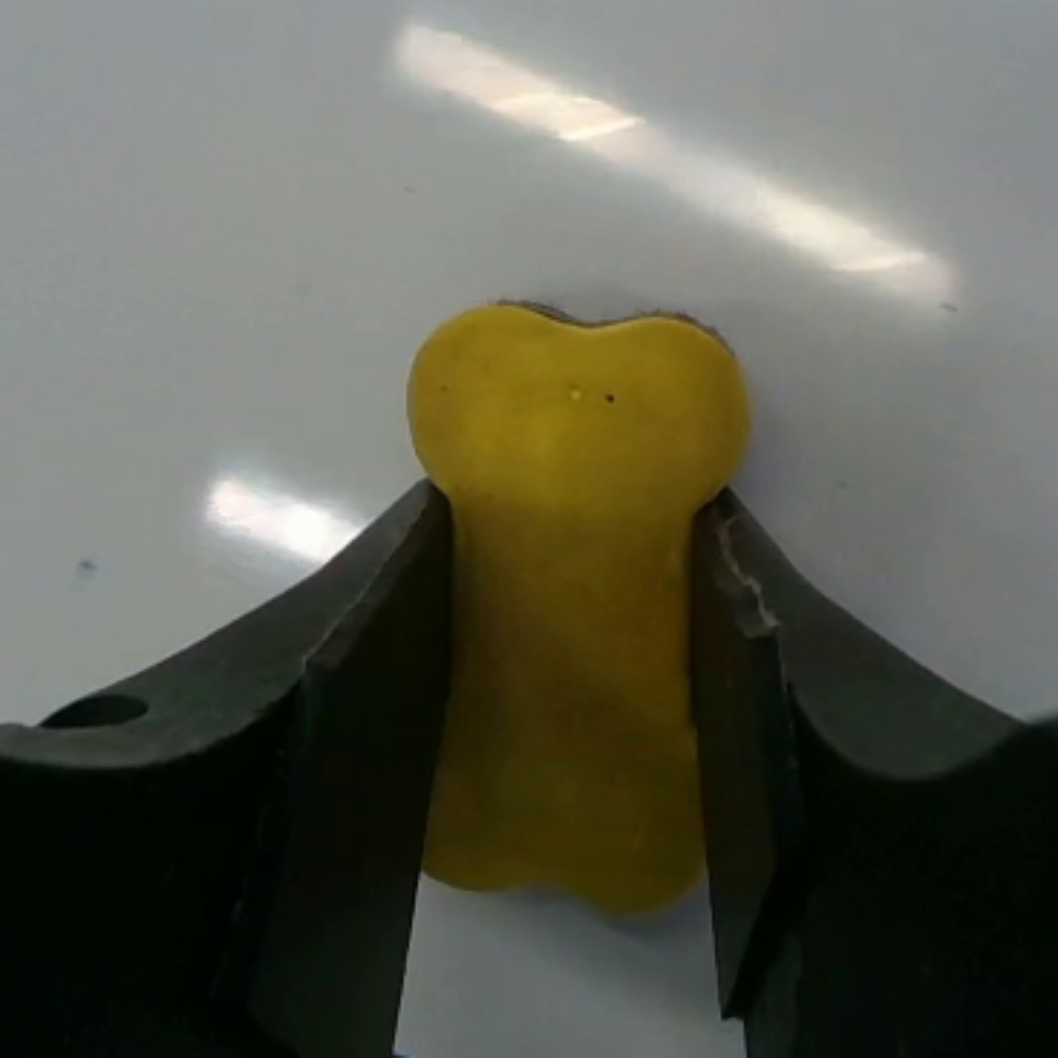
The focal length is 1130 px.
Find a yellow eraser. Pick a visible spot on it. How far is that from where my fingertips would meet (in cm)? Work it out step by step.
Where the fingertips would meet: at (575, 509), depth: about 14.9 cm
Yellow eraser: at (575, 439), depth: about 12.5 cm
Forward = object depth - fingertip depth = 12.5 - 14.9 = -2.4 cm
Right of the fingertips: about 0.1 cm
Down from the fingertips: about -1.0 cm
Straight-line distance = sqrt(forward^2 + right^2 + down^2) = sqrt((-2.4)^2 + 0.1^2 + (-1.0)^2) = 2.6 cm
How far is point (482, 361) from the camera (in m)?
0.13
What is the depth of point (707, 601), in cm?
11.5
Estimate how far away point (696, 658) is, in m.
0.13
